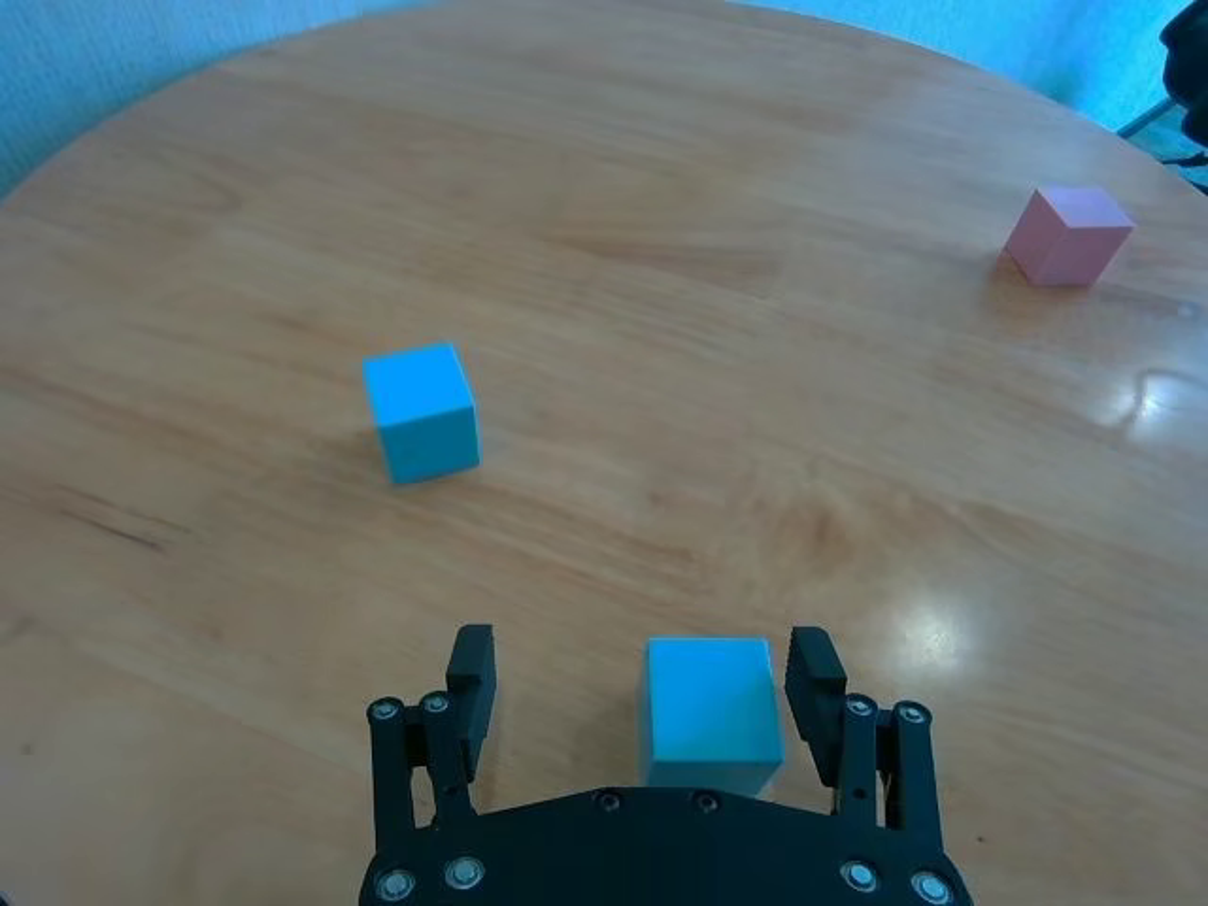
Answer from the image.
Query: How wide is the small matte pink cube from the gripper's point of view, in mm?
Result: ~41 millimetres
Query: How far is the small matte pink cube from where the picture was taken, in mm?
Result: ~304 millimetres
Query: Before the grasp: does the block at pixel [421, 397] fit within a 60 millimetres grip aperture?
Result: yes
